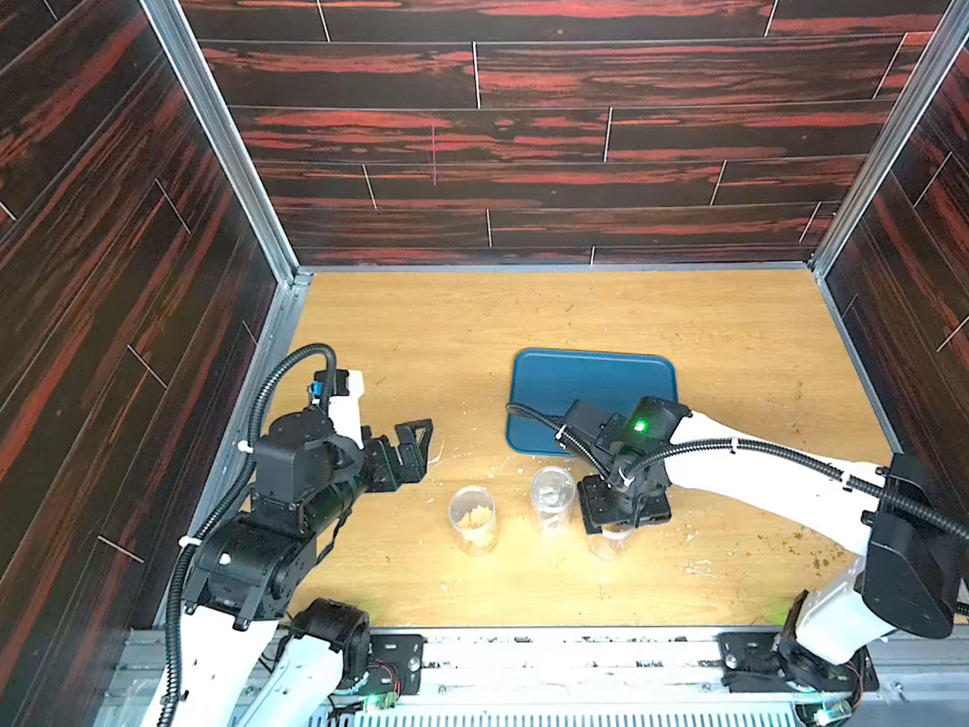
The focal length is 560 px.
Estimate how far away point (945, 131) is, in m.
0.888
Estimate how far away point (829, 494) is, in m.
0.458
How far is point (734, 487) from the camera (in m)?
0.511
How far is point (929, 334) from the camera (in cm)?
92.0
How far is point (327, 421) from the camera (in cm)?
53.1
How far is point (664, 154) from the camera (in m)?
1.004
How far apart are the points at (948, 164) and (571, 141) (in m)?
0.604
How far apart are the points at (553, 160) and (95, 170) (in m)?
0.688
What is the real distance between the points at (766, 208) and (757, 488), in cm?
79.9
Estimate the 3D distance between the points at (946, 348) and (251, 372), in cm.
123.9
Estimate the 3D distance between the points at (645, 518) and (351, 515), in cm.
35.5
